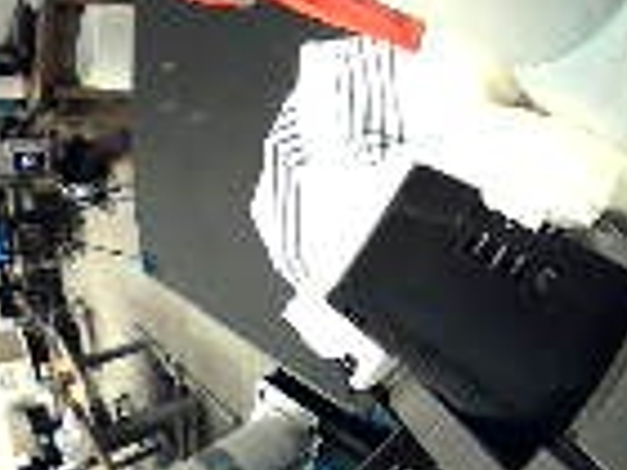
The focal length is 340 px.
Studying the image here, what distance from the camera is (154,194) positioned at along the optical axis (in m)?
0.560

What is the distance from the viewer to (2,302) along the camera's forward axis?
3.715m

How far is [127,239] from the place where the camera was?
2.486m

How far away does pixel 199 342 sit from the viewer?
1.977 meters

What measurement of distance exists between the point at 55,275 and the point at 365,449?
5.430 m

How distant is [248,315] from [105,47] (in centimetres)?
94.0

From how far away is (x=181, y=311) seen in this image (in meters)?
2.064

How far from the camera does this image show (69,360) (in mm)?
1928

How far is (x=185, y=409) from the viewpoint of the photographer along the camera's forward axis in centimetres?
191.3

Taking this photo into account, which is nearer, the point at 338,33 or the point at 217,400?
the point at 338,33

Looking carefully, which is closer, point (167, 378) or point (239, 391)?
point (239, 391)

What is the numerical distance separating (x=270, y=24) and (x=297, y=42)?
4.8cm

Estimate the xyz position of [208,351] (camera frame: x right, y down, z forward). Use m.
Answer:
(-0.619, 0.709, 1.915)

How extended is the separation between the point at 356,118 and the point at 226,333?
1.732 m

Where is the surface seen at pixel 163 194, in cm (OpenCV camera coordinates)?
(-24.9, -7.3, 53.6)

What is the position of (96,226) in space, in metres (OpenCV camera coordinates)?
(-2.157, -0.133, 2.967)

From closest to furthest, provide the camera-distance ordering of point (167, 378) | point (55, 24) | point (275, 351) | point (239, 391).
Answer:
point (275, 351)
point (55, 24)
point (239, 391)
point (167, 378)

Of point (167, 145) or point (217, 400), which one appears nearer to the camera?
point (167, 145)

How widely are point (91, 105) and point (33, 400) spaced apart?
228.53 inches

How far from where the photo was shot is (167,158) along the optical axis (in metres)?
0.512

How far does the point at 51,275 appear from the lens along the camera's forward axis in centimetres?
407.4

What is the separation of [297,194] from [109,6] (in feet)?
3.364

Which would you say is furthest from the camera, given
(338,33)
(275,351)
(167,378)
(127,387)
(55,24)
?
(127,387)
